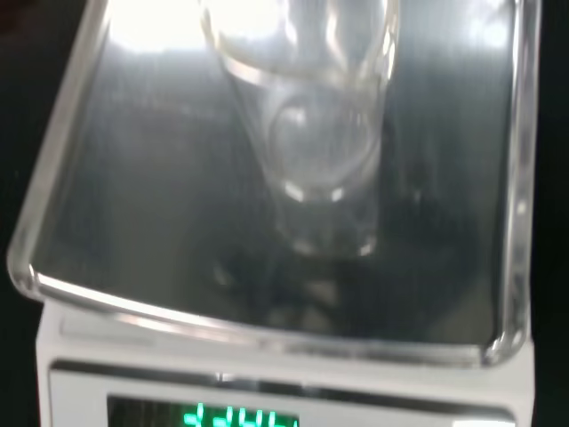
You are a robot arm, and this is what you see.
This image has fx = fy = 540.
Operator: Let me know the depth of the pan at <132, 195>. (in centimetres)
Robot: about 21.9 cm
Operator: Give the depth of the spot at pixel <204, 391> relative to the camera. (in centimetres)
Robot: about 21.4 cm
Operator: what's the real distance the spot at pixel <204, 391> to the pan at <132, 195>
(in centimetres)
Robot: about 8.3 cm
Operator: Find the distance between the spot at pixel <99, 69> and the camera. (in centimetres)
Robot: about 23.3 cm
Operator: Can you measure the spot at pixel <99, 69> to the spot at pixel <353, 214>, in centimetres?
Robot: about 12.4 cm
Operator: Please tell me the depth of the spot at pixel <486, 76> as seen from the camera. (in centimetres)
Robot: about 21.9 cm
